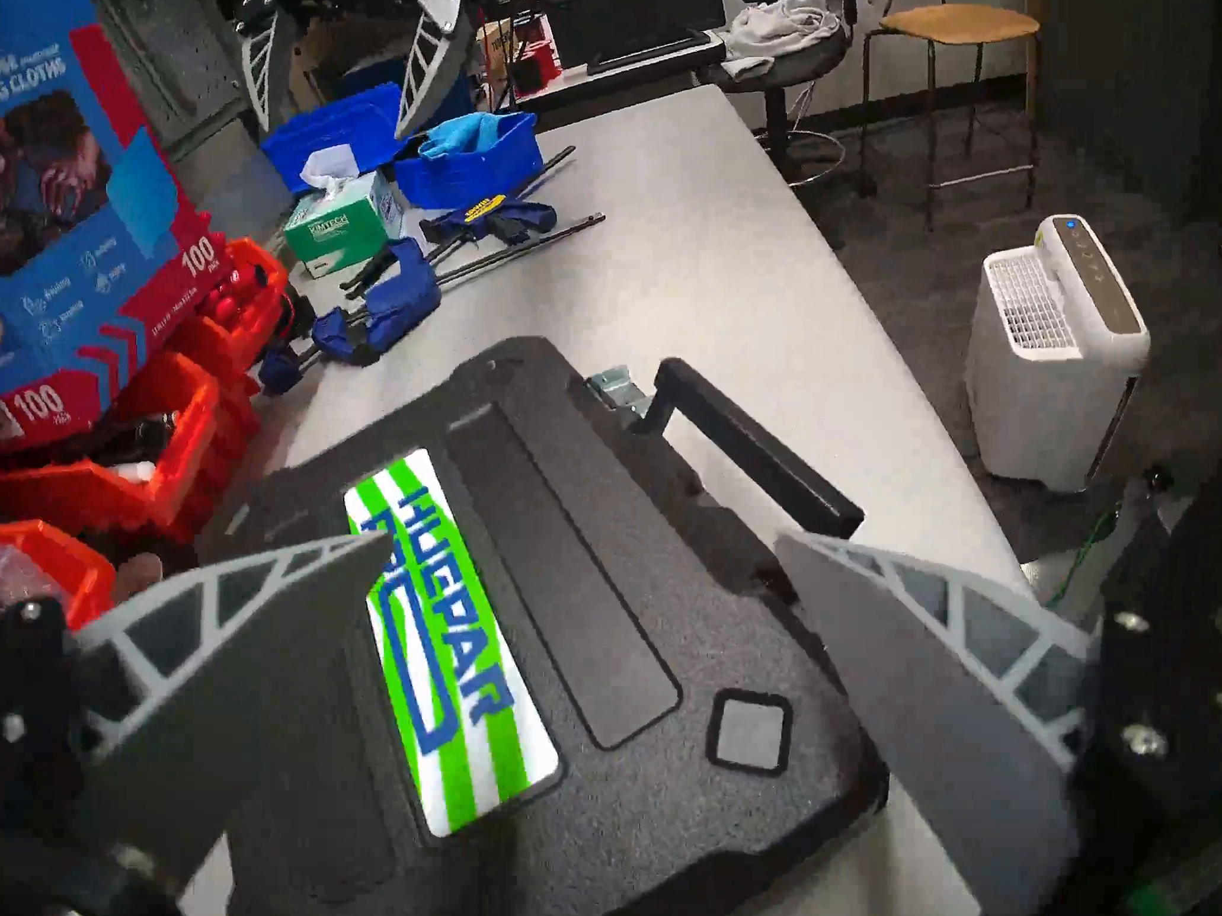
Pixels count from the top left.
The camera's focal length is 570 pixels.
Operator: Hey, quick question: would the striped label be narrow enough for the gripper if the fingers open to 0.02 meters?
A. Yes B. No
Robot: B. No
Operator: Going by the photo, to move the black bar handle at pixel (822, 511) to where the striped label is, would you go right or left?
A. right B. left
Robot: B. left
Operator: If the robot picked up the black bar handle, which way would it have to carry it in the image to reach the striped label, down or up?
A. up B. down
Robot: B. down
